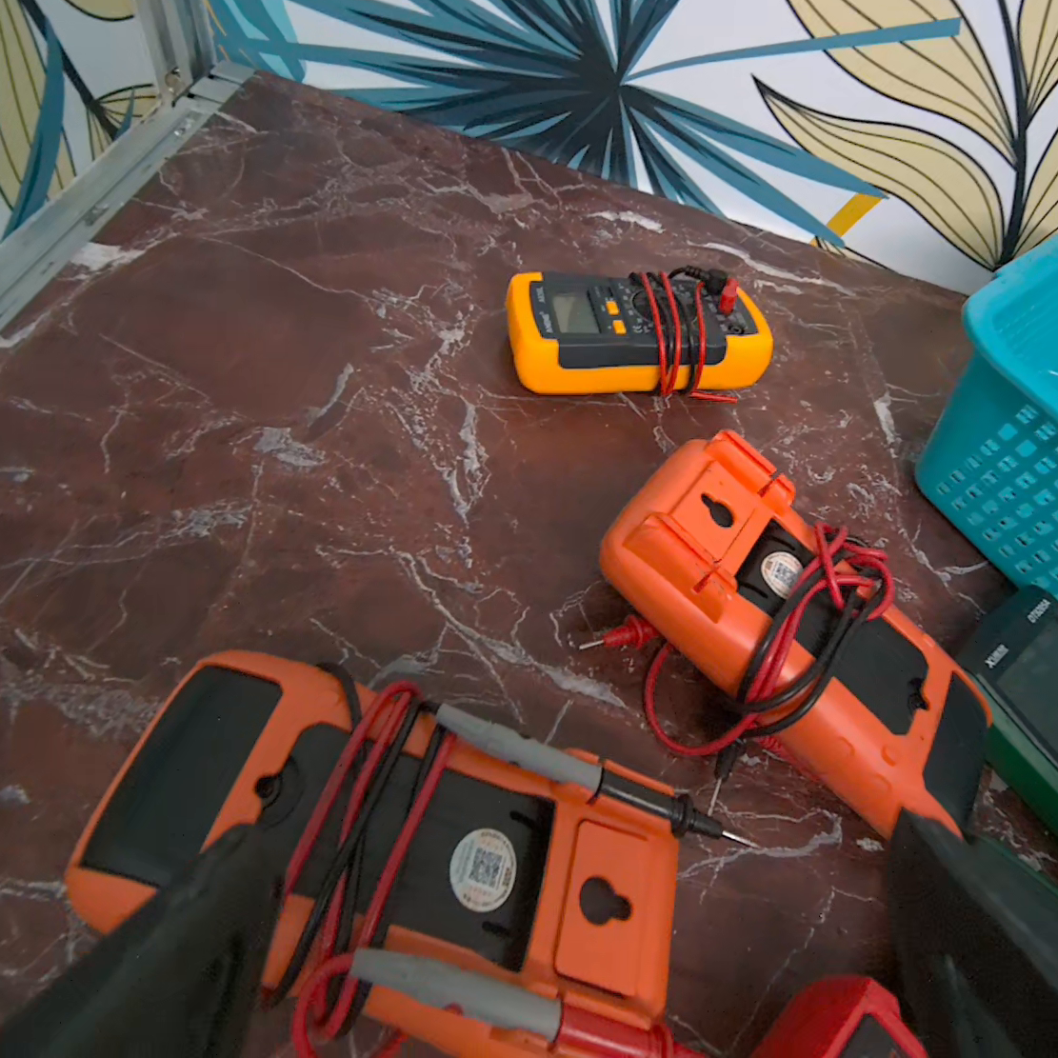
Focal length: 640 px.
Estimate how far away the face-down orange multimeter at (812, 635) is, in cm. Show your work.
True size ≈ 16.6 cm
Edge pixels: (641, 489), (978, 777)
Apparent size = sqrt((978 - 641)^2 + (777 - 489)^2) = 443 px
Distance = focal length * true size / apparent size = 640 * 16.6 / 443 = 24.0 cm
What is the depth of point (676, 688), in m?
0.28
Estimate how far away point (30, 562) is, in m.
0.25
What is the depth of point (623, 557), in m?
0.25
